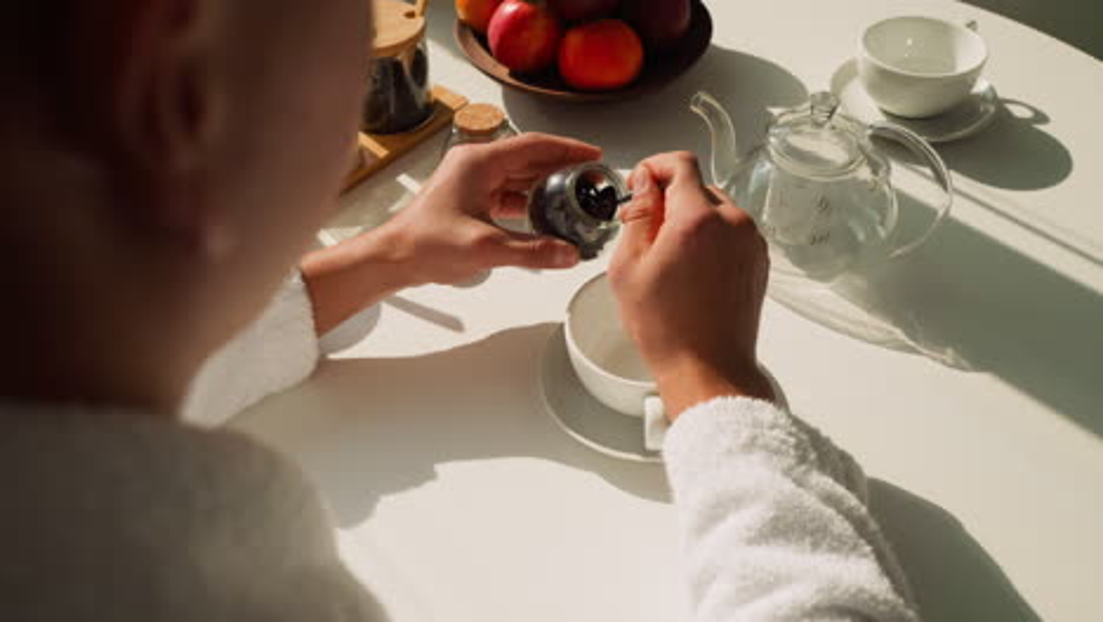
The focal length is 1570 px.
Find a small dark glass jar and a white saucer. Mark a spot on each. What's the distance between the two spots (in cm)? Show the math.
Small dark glass jar: at (578, 206), depth ≈ 104.2 cm
White saucer: at (592, 411), depth ≈ 99.1 cm
Gap across the image ≈ 13.3 cm
Depth gap = 104.2 - 99.1 = 5.1 cm
Straight-line distance = √(gap across the image² + depth gap²) = √(13.3² + 5.1²) = 14.2 cm
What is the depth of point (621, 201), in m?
1.04
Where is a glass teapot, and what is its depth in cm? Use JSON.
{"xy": [819, 184], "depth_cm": 108.7}
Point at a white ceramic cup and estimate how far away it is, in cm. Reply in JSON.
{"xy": [611, 359], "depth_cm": 103.1}
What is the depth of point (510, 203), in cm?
110.8
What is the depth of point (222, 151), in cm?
69.5
